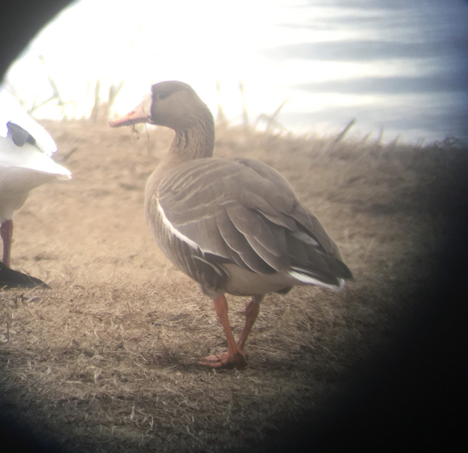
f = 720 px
**Question:** What's the depth of the brown goose at (229, 218) in this frame?
**Answer:** 0.967 m

